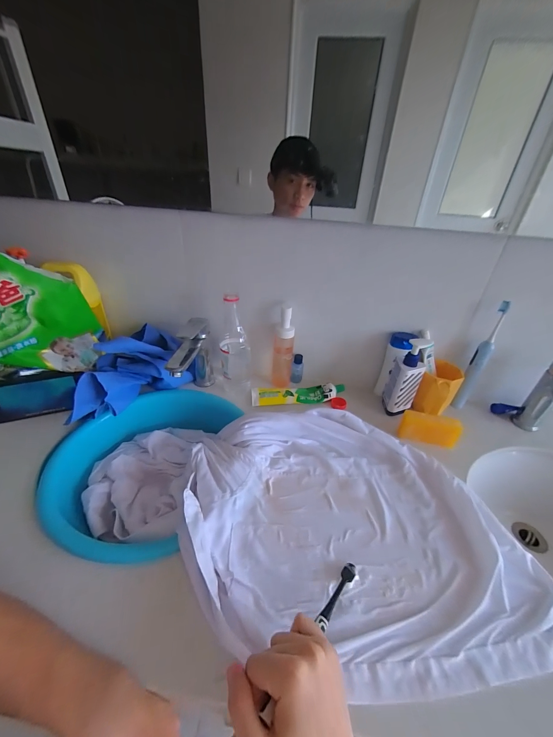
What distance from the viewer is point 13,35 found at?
112.2 centimetres

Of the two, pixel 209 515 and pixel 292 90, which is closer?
pixel 209 515

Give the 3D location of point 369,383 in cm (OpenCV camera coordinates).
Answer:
(22.0, 3.5, 68.2)

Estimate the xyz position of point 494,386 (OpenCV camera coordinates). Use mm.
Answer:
(483, 41, 634)

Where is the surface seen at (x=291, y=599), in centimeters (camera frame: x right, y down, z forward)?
(1.7, 27.6, 34.2)

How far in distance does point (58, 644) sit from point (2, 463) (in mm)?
412

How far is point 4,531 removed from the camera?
0.498 meters

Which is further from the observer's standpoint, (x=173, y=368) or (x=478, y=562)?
(x=173, y=368)

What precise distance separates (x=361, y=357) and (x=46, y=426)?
684mm

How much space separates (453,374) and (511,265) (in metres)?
0.223

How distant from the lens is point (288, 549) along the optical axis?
38.9 centimetres

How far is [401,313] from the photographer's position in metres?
0.636

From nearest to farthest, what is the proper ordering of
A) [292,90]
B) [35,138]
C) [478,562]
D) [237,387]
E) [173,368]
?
1. [478,562]
2. [173,368]
3. [237,387]
4. [35,138]
5. [292,90]

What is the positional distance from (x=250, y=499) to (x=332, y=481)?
5.47 inches

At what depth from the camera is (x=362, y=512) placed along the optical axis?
0.434 m

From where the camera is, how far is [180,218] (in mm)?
574

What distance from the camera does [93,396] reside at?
539 mm

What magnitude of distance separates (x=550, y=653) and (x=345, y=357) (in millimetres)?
526

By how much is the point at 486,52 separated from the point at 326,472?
7.292 feet

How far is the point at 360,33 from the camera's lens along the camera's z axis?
145.7 cm

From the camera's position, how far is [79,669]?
26.7 centimetres

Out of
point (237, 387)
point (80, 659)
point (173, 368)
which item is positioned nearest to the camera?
point (80, 659)

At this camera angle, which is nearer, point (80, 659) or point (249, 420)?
point (80, 659)
